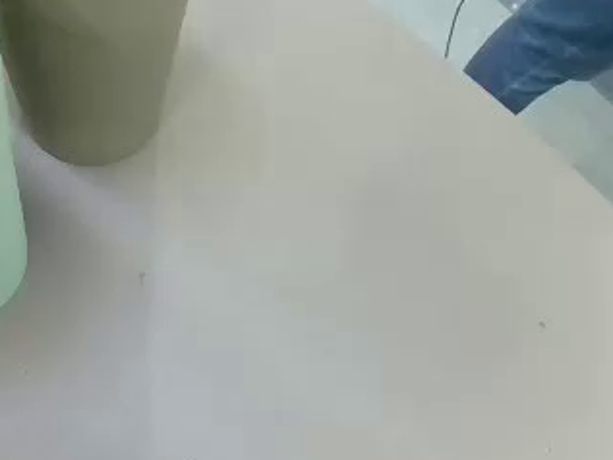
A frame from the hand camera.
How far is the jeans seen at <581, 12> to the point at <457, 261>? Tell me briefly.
Roughly 722 millimetres in a straight line.
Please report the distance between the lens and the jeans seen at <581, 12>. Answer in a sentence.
The depth is 898 millimetres.
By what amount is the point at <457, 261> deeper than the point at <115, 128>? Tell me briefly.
57 millimetres more distance.
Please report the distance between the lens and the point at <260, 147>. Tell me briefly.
Close to 332 millimetres.
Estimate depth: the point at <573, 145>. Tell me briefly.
1580 millimetres, roughly.
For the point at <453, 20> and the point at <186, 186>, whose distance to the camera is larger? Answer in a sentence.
The point at <453, 20> is deeper.
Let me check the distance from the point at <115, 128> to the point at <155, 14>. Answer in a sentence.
They're about 78 millimetres apart.
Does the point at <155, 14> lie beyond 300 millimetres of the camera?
no
